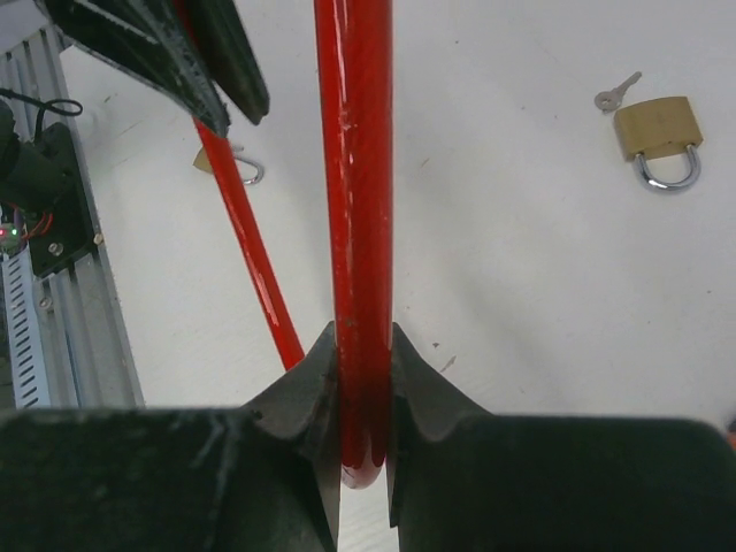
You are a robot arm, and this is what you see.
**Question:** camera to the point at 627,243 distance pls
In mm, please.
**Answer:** 309 mm

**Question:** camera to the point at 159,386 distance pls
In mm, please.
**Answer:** 370 mm

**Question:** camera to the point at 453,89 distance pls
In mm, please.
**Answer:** 395 mm

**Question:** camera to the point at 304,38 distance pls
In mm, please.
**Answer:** 470 mm

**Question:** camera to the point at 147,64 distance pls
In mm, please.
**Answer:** 167 mm

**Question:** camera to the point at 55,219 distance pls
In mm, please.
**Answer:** 467 mm

